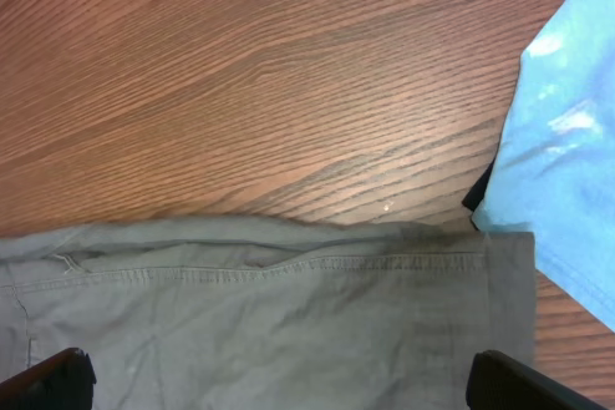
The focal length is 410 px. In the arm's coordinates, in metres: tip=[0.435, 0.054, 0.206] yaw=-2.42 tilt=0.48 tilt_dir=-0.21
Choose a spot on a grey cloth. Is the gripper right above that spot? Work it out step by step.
Grey cloth: at (274, 332)
Where the gripper would land: (367, 257)
Offset right in the picture ~ -0.073 m
Offset up in the picture ~ -0.063 m
Picture right, in the arm's axes = (cos(yaw), sin(yaw)) = (cos(-2.42), sin(-2.42)) = (-0.751, -0.661)
Picture up, in the arm's axes = (-sin(yaw), cos(yaw)) = (0.661, -0.751)
Move = offset right * picture right + offset up * picture up = -0.073 * (-0.751, -0.661) + (-0.063) * (0.661, -0.751) = (0.013, 0.096) m
New position = tip + move = (0.435, 0.054) + (0.013, 0.096) = (0.448, 0.150) m
Distance to move = sqrt(0.013**2 + 0.096**2) = 0.097 m
Lined up (within 0.02 m)? 0.097 >= 0.02, so no
